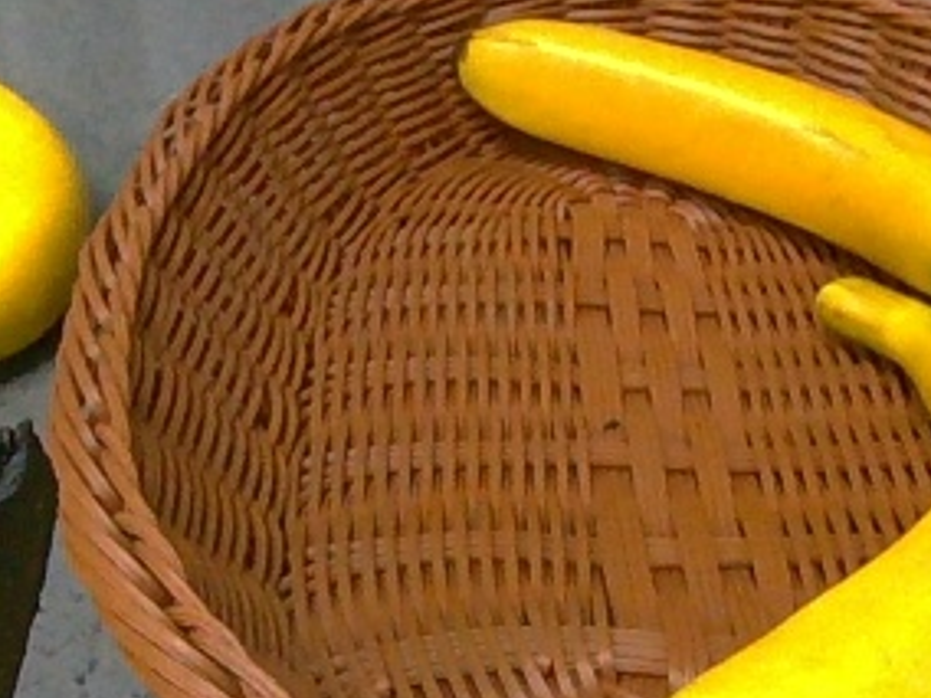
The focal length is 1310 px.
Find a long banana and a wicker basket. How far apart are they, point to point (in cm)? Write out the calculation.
Long banana: pixel (808, 155), depth ≈ 35.8 cm
Wicker basket: pixel (457, 427), depth ≈ 31.9 cm
Offset in the image plane ≈ 11.8 cm
Depth offset = 35.8 - 31.9 = 3.9 cm
Straight-line distance = √(offset in the image plane² + depth offset²) = √(11.8² + 3.9²) = 12.4 cm
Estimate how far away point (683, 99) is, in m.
0.383
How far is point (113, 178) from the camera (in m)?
0.438
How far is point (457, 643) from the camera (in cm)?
26.4
